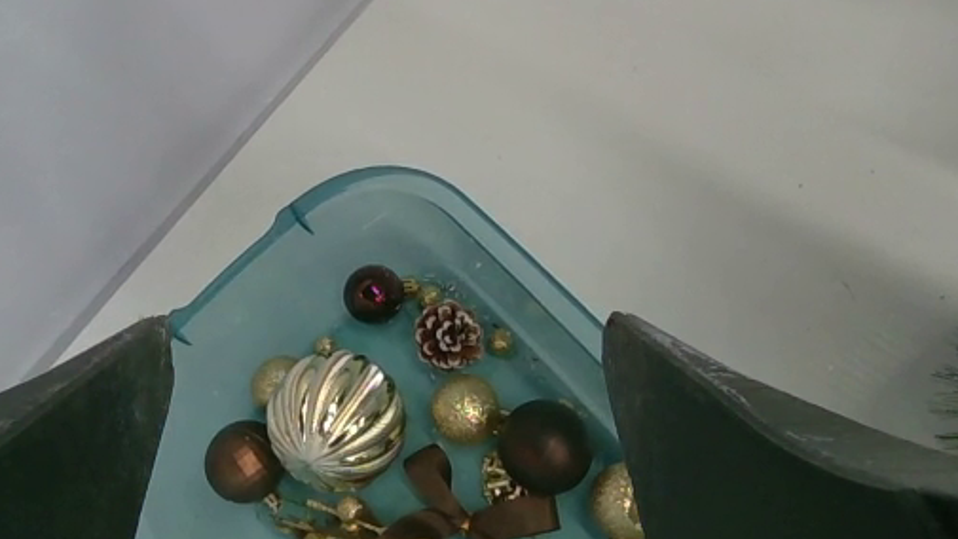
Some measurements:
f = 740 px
(1) If the gold glitter ball located at (467, 416) and the dark brown ball ornament located at (243, 469) were packed into a tray keeping their left-to-right order from the photo, which end would the gold glitter ball located at (467, 416) go in, right or left?
Solution: right
(2) Pushing it away from the image centre, which direction does the dark brown ball ornament located at (243, 469) go: left or right?
Solution: left
